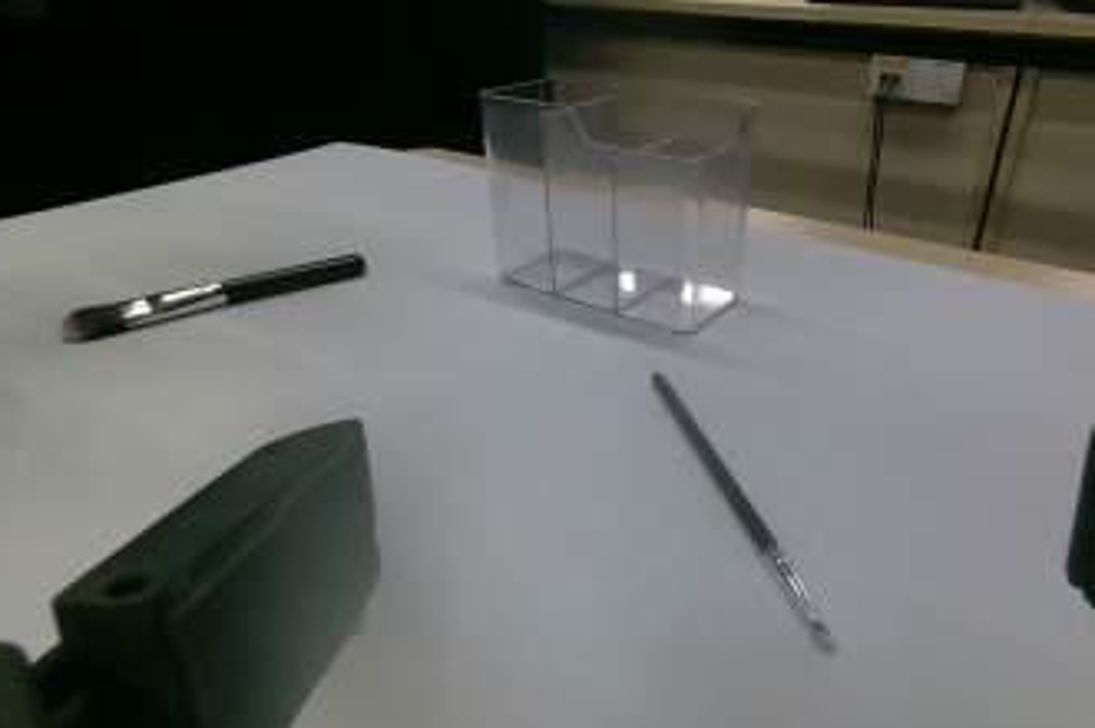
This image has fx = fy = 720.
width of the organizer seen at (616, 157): 5 in.
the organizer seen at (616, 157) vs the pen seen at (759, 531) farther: The organizer.
